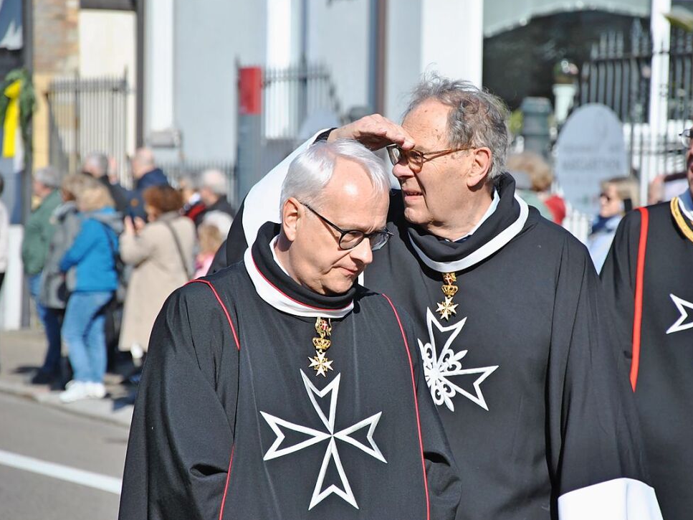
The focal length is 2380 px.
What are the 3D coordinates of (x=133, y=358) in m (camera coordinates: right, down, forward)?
(-1.93, 0.90, 21.62)

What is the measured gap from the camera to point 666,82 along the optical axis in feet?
74.2

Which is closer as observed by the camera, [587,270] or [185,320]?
[185,320]

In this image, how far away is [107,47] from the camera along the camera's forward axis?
3476 centimetres

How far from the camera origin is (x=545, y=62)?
31.5 meters

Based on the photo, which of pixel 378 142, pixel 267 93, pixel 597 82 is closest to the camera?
pixel 378 142

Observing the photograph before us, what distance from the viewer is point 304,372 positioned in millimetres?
5357

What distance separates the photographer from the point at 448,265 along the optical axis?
666 cm

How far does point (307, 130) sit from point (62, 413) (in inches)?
119

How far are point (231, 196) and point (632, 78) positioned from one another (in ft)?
28.9

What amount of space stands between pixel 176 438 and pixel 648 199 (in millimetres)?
10749

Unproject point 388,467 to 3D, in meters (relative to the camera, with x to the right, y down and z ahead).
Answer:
(0.10, 0.47, 5.43)

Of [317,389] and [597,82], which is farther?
[597,82]

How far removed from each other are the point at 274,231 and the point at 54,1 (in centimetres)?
2726

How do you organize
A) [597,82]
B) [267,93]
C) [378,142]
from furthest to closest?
[267,93]
[597,82]
[378,142]

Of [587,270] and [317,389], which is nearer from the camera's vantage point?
[317,389]

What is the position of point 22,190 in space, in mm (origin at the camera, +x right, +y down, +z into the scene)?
(-4006, -860, 29445)

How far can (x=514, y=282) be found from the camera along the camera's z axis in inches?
262

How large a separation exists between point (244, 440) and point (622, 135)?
11634 millimetres

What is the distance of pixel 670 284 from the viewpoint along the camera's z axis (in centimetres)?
801

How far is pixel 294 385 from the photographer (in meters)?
5.31

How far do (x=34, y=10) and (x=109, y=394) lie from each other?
42.8 feet

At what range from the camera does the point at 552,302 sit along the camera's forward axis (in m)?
6.61
